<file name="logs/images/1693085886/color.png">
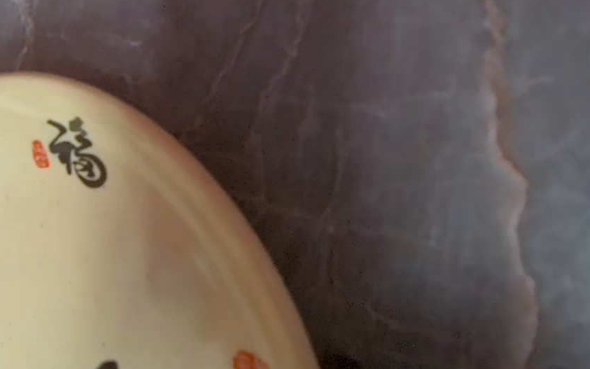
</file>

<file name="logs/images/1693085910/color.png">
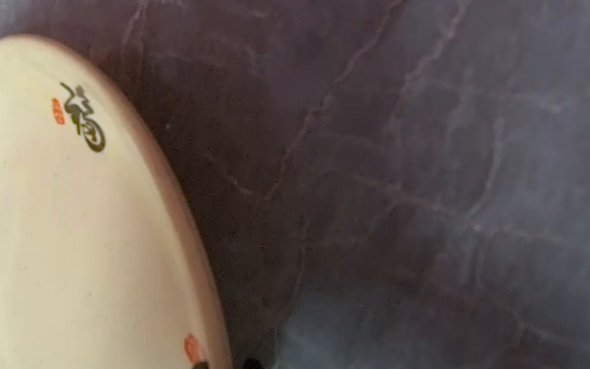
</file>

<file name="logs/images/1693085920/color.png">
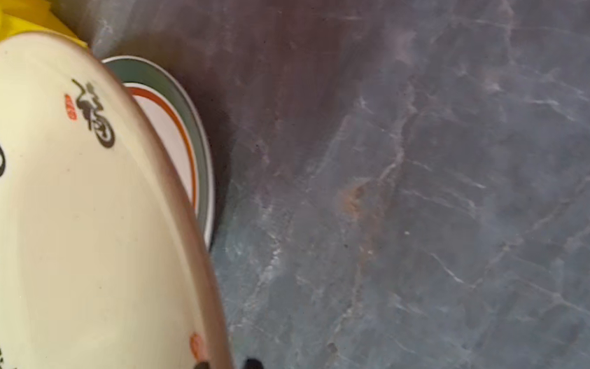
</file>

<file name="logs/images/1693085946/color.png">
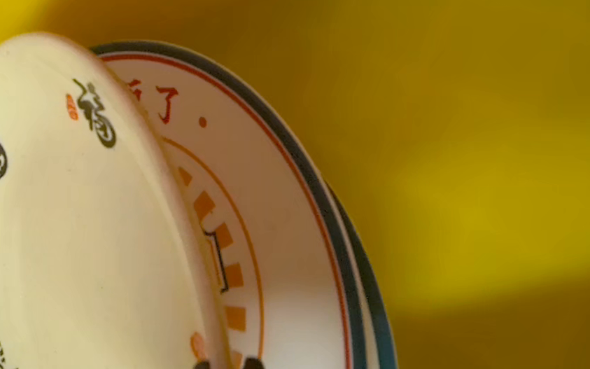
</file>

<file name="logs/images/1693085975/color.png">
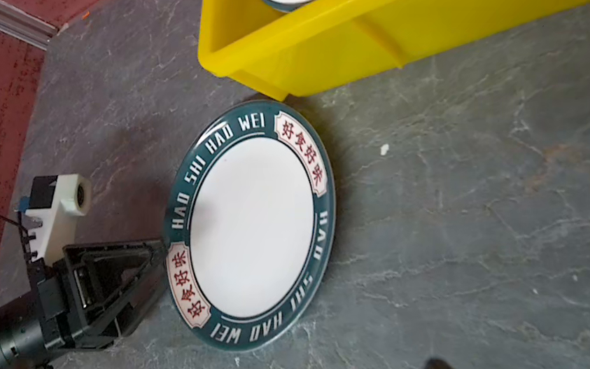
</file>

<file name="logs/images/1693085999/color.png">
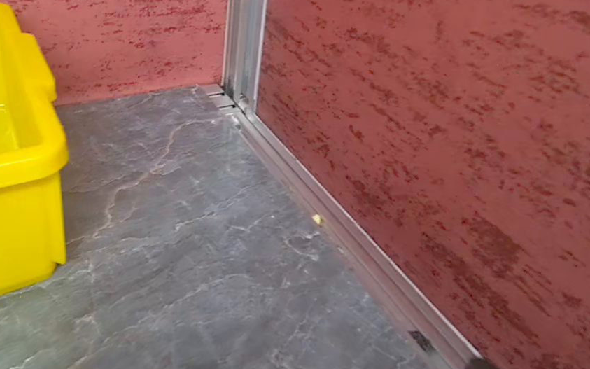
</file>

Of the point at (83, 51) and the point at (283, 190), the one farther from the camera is the point at (83, 51).
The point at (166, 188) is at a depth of thirty-seven centimetres.
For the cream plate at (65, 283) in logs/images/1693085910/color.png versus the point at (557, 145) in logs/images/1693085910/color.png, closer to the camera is the point at (557, 145) in logs/images/1693085910/color.png.
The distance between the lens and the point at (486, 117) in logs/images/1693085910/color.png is nine centimetres.
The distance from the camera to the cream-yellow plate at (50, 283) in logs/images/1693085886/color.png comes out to eleven centimetres.
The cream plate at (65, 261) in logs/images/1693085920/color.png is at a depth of fifteen centimetres.
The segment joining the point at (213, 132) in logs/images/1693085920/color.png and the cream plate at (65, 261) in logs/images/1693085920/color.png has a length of fifteen centimetres.
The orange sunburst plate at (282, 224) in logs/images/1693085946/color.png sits thirteen centimetres from the camera.
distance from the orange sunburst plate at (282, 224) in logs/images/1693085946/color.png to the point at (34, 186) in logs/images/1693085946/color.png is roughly eight centimetres
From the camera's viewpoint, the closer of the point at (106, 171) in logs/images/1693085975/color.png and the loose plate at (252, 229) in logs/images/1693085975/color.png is the loose plate at (252, 229) in logs/images/1693085975/color.png.
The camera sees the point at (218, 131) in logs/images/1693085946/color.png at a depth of fourteen centimetres.
